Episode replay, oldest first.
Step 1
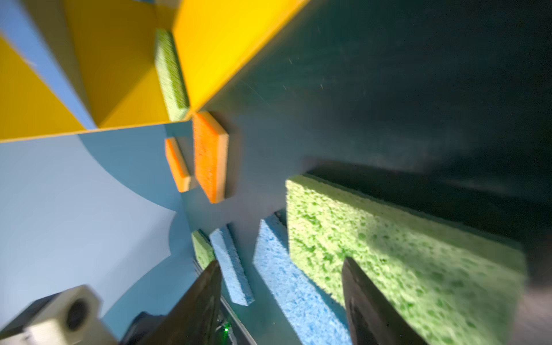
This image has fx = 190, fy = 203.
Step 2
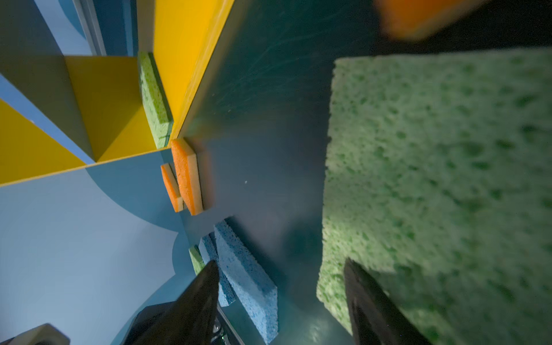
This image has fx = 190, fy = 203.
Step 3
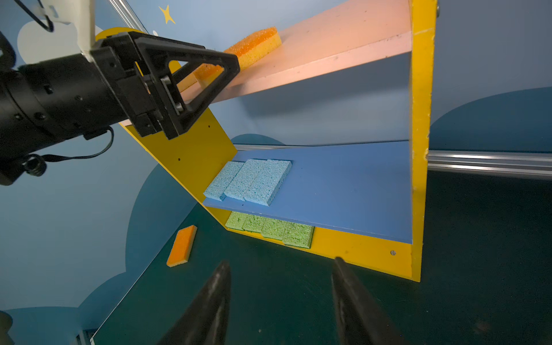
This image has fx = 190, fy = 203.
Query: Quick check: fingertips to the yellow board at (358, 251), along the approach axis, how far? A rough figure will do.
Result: 226 millimeters.
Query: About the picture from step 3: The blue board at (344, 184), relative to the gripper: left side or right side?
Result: Right.
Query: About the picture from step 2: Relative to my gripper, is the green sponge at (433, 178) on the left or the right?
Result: Right.
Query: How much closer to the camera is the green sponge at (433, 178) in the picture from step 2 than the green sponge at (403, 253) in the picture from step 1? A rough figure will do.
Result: 32 millimeters.
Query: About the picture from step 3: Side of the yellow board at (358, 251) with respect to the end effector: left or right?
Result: Right.
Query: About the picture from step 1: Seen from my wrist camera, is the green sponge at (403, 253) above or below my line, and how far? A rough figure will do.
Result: 8 millimeters up.
